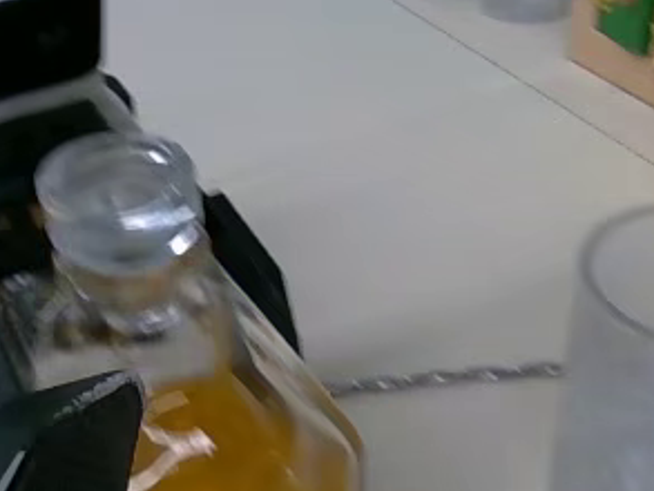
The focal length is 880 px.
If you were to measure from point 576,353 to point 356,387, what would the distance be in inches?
4.31

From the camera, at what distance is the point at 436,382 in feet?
1.102

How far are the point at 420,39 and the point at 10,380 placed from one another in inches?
18.55

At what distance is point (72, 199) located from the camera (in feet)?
0.526

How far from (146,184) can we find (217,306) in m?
0.028

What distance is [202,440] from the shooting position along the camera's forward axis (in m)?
0.173

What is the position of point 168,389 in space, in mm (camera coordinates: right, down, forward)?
(-31, 28, 172)

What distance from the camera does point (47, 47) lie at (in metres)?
0.206

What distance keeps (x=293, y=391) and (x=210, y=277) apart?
0.031m

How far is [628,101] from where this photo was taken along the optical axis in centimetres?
51.1

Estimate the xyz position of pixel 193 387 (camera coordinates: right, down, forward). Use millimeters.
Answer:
(-27, 28, 173)

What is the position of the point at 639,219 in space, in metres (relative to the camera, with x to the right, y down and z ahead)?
(0.092, -0.007, 0.257)

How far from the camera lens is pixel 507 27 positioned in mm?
610

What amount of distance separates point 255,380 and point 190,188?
42mm

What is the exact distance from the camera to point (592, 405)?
0.799 ft

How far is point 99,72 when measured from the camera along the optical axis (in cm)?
22.2

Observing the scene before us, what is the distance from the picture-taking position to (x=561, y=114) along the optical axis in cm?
50.9
